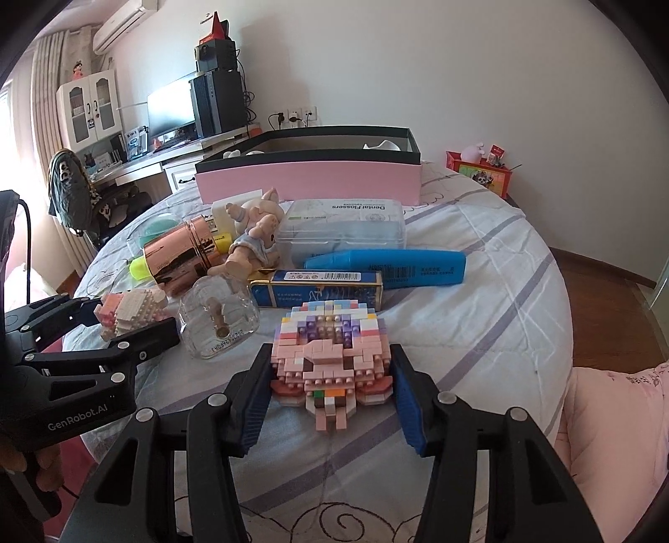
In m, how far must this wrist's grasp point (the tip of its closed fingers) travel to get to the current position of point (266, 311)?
0.052

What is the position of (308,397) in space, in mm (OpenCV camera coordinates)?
(-9, 45, 96)

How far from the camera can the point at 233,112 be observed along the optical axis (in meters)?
1.130

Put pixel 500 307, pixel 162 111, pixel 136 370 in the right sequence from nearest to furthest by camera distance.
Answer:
pixel 136 370
pixel 500 307
pixel 162 111

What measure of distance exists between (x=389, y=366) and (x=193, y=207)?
329mm

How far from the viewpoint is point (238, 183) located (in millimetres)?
290

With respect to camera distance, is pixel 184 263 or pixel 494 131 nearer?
pixel 184 263

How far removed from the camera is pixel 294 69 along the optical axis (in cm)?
106.4

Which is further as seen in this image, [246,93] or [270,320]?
[246,93]

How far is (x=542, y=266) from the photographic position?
0.167 meters

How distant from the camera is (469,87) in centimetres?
91.3

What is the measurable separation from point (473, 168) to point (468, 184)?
99.2 centimetres

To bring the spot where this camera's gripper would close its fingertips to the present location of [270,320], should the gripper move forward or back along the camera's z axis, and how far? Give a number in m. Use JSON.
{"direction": "forward", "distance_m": 0.019}

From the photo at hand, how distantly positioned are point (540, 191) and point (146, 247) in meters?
1.842

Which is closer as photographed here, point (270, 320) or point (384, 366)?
point (384, 366)

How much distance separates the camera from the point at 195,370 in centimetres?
12.1

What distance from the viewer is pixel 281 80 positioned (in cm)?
112.2

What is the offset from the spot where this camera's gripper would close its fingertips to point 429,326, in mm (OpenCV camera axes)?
(54, -14, 6)

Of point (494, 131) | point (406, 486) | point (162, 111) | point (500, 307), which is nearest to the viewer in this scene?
point (406, 486)

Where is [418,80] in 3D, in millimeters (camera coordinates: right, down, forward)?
(470, -1088, 976)

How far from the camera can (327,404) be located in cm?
9.0

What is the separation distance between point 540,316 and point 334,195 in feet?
0.766

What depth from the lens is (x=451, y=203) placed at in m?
0.259

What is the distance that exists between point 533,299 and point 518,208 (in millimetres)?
1282

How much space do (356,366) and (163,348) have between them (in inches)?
4.42

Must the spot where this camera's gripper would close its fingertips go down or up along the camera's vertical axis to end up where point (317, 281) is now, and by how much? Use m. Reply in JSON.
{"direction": "up", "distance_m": 0.039}

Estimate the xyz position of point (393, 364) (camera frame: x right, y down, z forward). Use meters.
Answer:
(0.026, 0.032, 0.099)
